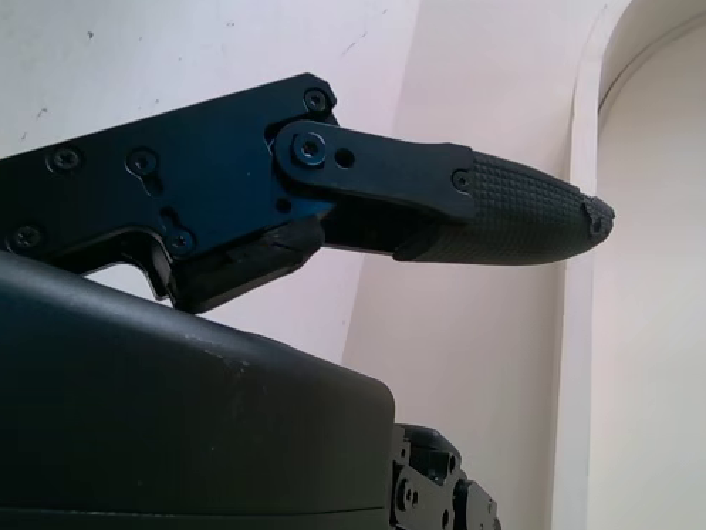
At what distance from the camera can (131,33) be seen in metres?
0.294

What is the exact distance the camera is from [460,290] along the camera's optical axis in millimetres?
756

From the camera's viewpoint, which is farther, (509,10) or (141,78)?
(509,10)

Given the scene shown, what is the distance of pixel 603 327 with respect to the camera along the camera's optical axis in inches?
29.31

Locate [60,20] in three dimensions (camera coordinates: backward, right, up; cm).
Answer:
(-25.0, -13.5, 11.2)

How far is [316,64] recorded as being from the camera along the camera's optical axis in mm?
527

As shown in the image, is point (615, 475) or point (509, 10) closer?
point (615, 475)

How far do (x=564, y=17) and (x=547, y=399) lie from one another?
623mm

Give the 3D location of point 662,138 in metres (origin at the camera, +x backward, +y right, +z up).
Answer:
(-0.852, 0.476, 0.195)

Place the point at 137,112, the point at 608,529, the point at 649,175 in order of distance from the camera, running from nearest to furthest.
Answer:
the point at 137,112, the point at 608,529, the point at 649,175

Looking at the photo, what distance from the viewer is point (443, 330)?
0.739m

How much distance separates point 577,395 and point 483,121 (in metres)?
0.431

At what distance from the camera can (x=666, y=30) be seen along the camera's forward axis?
3.053 ft

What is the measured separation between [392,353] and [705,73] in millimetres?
679

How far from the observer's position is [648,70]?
0.917 metres

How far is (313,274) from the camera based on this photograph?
0.601 m

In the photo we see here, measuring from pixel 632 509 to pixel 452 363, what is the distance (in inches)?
10.28

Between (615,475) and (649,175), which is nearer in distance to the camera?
(615,475)

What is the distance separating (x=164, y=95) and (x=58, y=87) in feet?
0.253

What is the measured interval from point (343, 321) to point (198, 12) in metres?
0.443

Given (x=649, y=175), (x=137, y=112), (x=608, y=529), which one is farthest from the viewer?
(x=649, y=175)

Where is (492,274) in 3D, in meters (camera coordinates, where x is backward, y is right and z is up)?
(-0.763, 0.189, -0.013)

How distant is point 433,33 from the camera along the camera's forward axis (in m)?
0.893
